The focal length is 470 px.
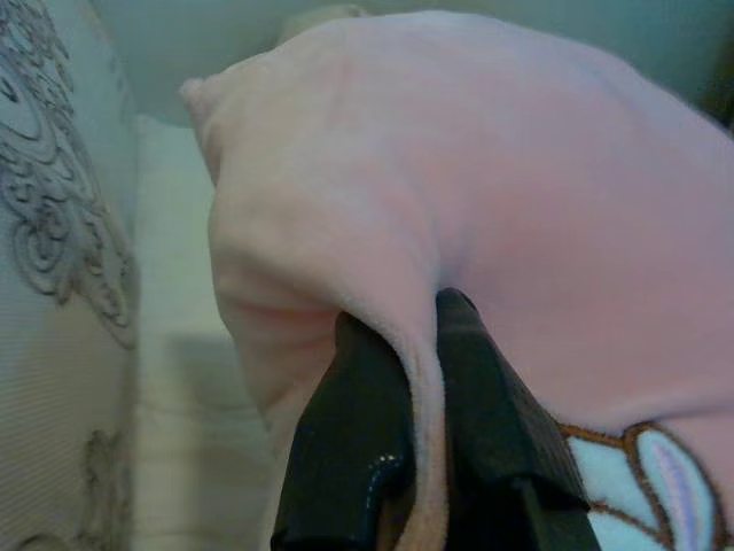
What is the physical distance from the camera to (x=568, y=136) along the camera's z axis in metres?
0.133

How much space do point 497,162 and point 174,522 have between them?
0.292 m

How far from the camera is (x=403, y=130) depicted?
119 millimetres

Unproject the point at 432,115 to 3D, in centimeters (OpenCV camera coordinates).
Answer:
(1.7, -4.4, 12.6)

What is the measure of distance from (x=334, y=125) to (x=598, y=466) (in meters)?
0.098

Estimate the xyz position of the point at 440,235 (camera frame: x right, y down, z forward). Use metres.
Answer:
(0.015, -0.009, 0.101)

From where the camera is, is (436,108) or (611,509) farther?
(436,108)

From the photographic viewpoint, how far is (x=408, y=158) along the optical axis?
0.109m

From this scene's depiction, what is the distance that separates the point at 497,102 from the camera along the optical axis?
13.5cm

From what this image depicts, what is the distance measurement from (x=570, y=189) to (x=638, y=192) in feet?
0.081

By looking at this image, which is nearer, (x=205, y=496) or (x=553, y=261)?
(x=553, y=261)

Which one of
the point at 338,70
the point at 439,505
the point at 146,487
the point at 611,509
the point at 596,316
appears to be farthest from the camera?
the point at 146,487

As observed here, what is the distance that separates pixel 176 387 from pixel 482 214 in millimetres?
345

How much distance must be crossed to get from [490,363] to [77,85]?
534 mm

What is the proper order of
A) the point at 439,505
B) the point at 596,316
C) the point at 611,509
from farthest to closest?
the point at 596,316
the point at 611,509
the point at 439,505

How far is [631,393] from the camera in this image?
10.5 cm

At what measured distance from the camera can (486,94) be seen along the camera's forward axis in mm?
136

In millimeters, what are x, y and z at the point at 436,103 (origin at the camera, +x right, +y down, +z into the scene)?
(18, -49, 130)

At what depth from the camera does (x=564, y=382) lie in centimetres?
10.2

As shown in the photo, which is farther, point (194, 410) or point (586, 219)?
point (194, 410)

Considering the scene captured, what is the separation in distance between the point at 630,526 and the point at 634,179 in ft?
0.304

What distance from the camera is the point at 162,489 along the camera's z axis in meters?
0.304

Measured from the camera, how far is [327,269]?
0.254 feet
